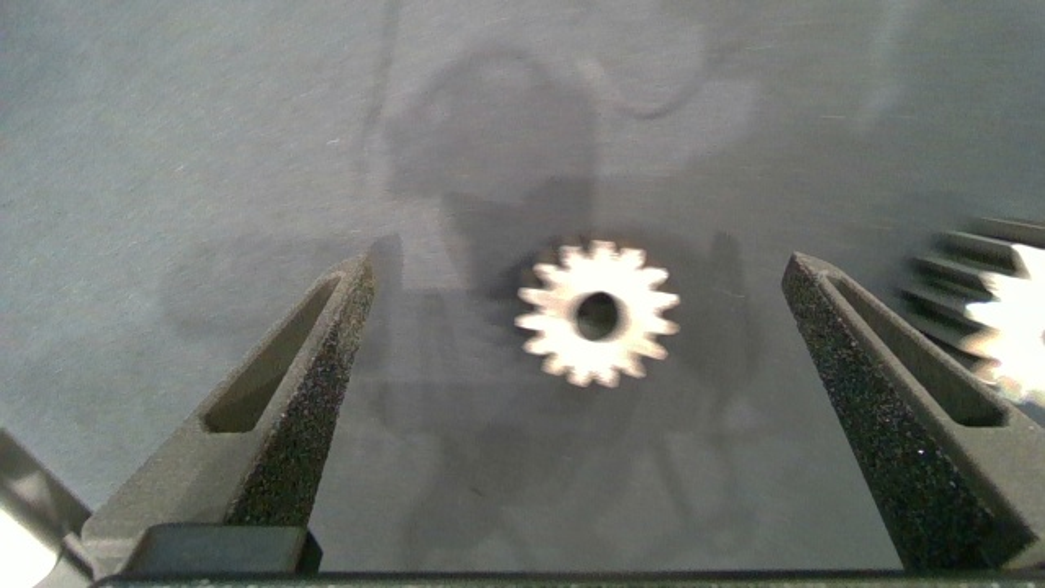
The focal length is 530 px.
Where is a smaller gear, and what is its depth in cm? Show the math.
Location: (596, 320)
Edges: (597, 240), (597, 383)
Apparent span = 383 - 240 = 143 px
True span ≈ 4.1 cm
Depth = focal length · true span / apparent span = 530 · 4.1 / 143 = 15.2 cm
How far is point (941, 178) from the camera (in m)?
0.159
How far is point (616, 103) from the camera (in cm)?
15.2
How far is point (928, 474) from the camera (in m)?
0.076
